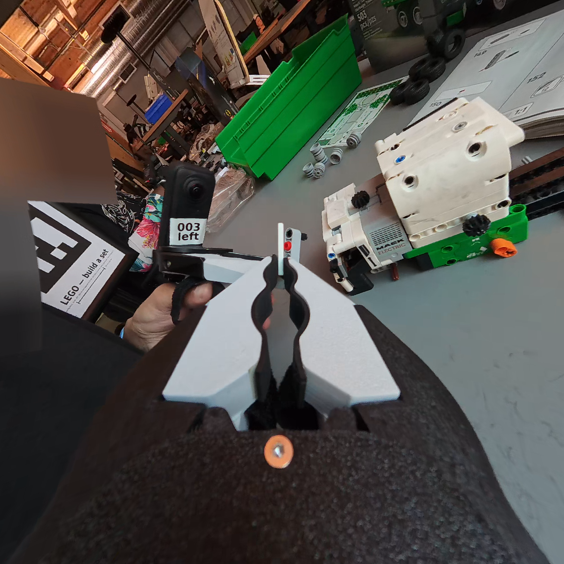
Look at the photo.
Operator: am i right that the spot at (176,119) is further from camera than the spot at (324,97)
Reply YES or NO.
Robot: YES
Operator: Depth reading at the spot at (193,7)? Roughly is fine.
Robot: About 5.03 m from the camera.
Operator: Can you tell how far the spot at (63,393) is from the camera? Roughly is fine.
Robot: 0.18 m from the camera.
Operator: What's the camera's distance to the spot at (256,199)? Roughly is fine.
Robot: Close to 0.50 m.
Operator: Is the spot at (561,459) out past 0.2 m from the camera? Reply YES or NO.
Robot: NO
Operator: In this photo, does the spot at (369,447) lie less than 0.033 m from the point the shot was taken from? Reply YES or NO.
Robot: NO
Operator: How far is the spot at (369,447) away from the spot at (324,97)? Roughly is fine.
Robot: 0.57 m or so.
